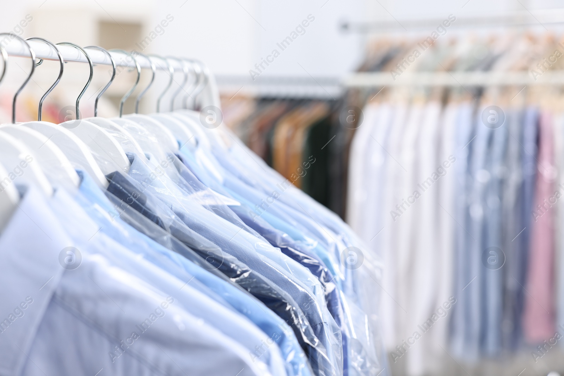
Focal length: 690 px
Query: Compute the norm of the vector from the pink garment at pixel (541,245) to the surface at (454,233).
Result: 0.27m
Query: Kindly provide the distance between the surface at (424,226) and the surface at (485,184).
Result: 0.23m
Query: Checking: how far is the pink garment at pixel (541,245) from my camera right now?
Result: 2.15m
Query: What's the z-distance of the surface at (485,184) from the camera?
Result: 2.17m
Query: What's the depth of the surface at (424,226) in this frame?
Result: 2.21m
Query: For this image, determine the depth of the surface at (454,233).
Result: 2.21m
